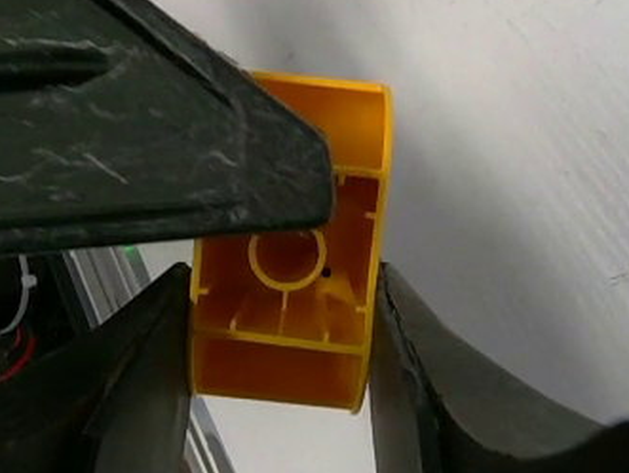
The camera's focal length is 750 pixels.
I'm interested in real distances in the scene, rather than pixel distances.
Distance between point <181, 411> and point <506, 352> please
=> 0.183m
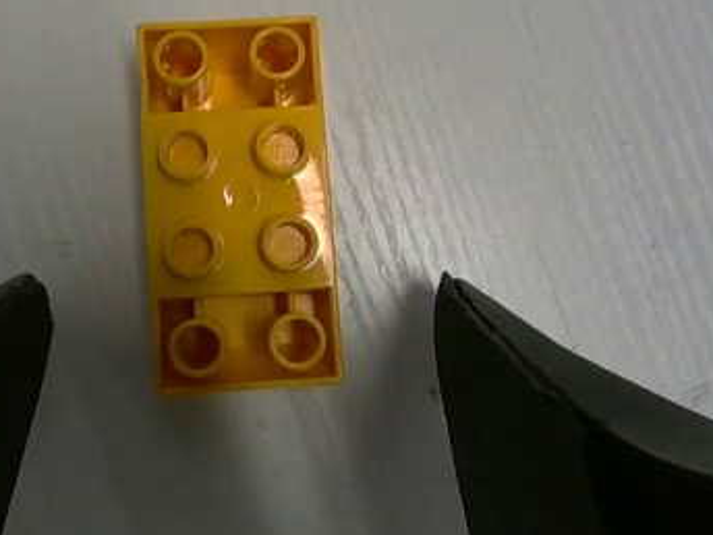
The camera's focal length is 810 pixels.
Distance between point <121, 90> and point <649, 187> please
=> 0.105m
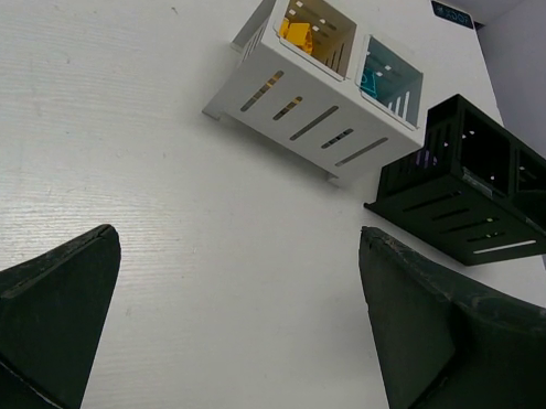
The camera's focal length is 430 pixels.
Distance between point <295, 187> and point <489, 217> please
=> 0.215m
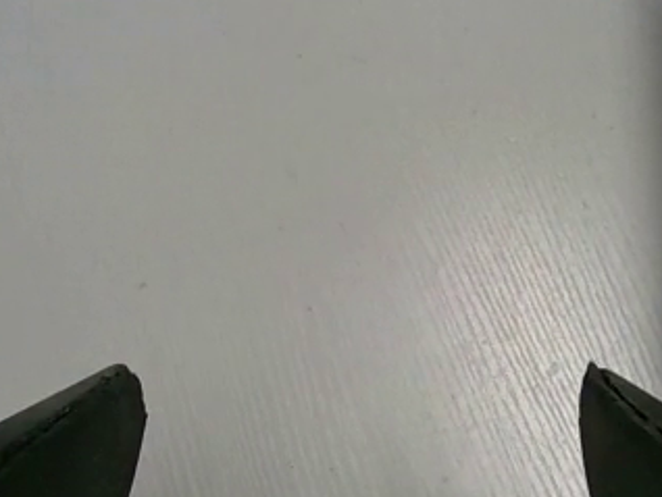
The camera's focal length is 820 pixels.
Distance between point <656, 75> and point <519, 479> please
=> 0.183m
